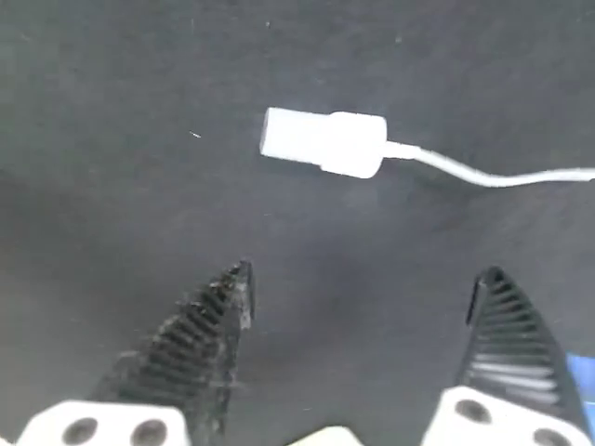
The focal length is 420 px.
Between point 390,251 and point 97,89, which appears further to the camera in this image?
point 390,251

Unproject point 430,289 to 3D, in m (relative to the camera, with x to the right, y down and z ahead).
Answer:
(0.069, 0.036, 0.212)

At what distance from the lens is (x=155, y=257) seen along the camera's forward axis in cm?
17.8

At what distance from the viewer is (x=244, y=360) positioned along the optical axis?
0.215 metres

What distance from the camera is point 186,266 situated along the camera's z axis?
0.597ft

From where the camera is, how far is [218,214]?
17.3cm

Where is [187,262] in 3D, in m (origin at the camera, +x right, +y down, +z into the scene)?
(-0.045, 0.019, 0.181)

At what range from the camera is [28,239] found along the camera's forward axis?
165mm

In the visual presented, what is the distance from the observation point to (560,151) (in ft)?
0.603

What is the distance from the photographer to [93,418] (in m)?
0.074

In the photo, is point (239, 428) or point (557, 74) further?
point (239, 428)

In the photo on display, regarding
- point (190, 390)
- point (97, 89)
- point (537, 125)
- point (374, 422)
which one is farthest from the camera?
point (374, 422)

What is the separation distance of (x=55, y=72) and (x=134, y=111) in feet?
0.087

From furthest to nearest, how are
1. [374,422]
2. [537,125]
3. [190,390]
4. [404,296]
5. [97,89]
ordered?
[374,422]
[404,296]
[537,125]
[97,89]
[190,390]

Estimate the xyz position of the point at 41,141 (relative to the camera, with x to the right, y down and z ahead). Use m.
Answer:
(-0.088, -0.027, 0.149)

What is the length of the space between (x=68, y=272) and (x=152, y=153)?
64 millimetres

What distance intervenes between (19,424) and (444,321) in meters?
0.223

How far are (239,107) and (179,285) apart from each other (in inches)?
3.26

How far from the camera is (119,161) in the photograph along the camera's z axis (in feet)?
0.514

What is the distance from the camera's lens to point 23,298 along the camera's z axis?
176mm

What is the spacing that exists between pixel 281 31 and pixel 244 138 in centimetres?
4.0

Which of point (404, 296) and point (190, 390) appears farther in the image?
point (404, 296)

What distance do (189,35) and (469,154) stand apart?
119 mm
